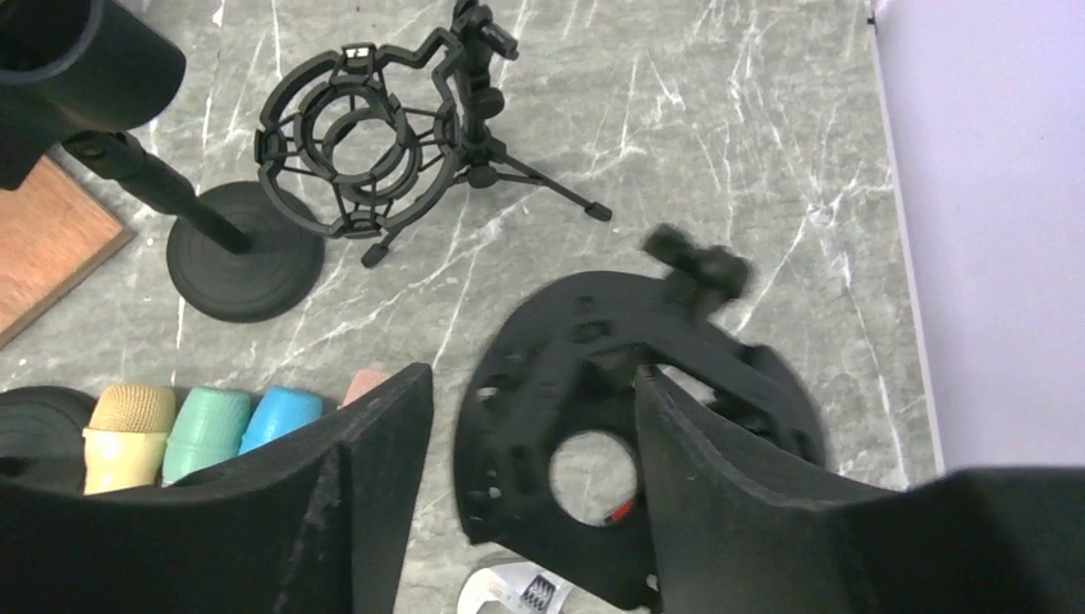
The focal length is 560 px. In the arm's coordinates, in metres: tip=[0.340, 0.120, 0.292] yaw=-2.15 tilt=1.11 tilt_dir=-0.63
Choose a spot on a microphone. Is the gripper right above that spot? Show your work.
Microphone: at (133, 415)
Where the gripper would land: (530, 374)
Offset right in the image ~ -0.243 m
Offset up in the image ~ -0.003 m
Image right, in the arm's axes = (cos(yaw), sin(yaw)) = (cos(-2.15), sin(-2.15)) = (-0.547, -0.837)
Image up, in the arm's axes = (-sin(yaw), cos(yaw)) = (0.837, -0.547)
Move = offset right * image right + offset up * image up = -0.243 * (-0.547, -0.837) + (-0.003) * (0.837, -0.547) = (0.130, 0.205) m
Target = tip + move = (0.340, 0.120) + (0.130, 0.205) = (0.470, 0.325) m
Length of the move = sqrt(0.130**2 + 0.205**2) = 0.243 m
Lined up (within 0.02 m)? 0.243 >= 0.02, so no
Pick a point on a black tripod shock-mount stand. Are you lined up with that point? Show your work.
Black tripod shock-mount stand: at (340, 76)
Where the gripper would land: (530, 374)
Offset right in the image ~ -0.086 m
Offset up in the image ~ 0.146 m
Image right, in the arm's axes = (cos(yaw), sin(yaw)) = (cos(-2.15), sin(-2.15)) = (-0.547, -0.837)
Image up, in the arm's axes = (-sin(yaw), cos(yaw)) = (0.837, -0.547)
Move = offset right * image right + offset up * image up = -0.086 * (-0.547, -0.837) + 0.146 * (0.837, -0.547) = (0.169, -0.008) m
Target = tip + move = (0.340, 0.120) + (0.169, -0.008) = (0.509, 0.112) m
Length of the move = sqrt(0.169**2 + (-0.008)**2) = 0.169 m
Lined up (within 0.02 m)? 0.169 >= 0.02, so no
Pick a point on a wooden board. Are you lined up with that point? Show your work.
Wooden board: at (62, 236)
Where the gripper would land: (530, 374)
Offset right in the image ~ -0.329 m
Offset up in the image ~ 0.124 m
Image right, in the arm's axes = (cos(yaw), sin(yaw)) = (cos(-2.15), sin(-2.15)) = (-0.547, -0.837)
Image up, in the arm's axes = (-sin(yaw), cos(yaw)) = (0.837, -0.547)
Move = offset right * image right + offset up * image up = -0.329 * (-0.547, -0.837) + 0.124 * (0.837, -0.547) = (0.284, 0.208) m
Target = tip + move = (0.340, 0.120) + (0.284, 0.208) = (0.624, 0.328) m
Length of the move = sqrt(0.284**2 + 0.208**2) = 0.352 m
Lined up (within 0.02 m)? 0.352 >= 0.02, so no
